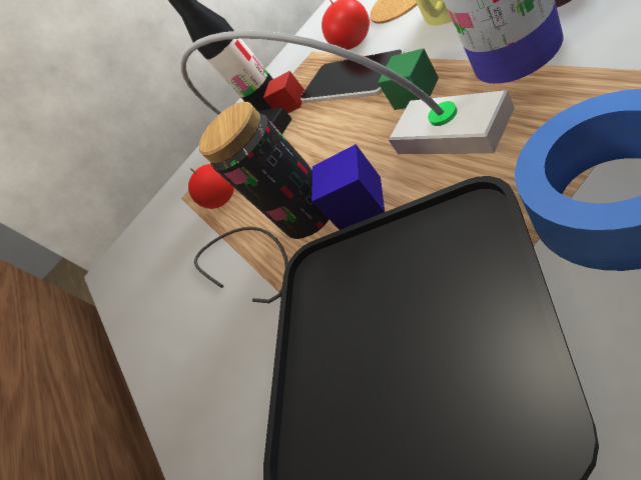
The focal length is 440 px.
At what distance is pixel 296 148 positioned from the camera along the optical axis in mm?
602

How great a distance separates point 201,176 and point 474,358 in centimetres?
42.5

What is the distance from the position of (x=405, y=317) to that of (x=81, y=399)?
1.294 feet

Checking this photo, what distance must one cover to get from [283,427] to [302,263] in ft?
0.532

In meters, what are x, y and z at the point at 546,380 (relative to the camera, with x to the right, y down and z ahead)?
(0.138, 0.086, 0.268)

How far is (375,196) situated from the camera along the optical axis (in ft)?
1.398

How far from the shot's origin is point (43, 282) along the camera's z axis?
2.438ft

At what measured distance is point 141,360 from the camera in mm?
534

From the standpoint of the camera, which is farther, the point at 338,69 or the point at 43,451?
the point at 338,69

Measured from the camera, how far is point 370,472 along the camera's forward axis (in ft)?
0.982

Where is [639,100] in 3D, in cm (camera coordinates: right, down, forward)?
(20.9, -9.2, 28.6)

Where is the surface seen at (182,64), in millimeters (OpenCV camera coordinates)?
(-162, -207, 523)

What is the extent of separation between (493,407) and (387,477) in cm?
8.4

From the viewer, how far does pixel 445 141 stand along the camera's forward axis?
0.413 metres

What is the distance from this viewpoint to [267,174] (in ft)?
1.353

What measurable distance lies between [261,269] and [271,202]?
0.314 ft

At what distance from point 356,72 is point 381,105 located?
0.096 metres

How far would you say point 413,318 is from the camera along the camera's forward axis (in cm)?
34.6

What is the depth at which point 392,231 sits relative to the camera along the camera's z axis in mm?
411
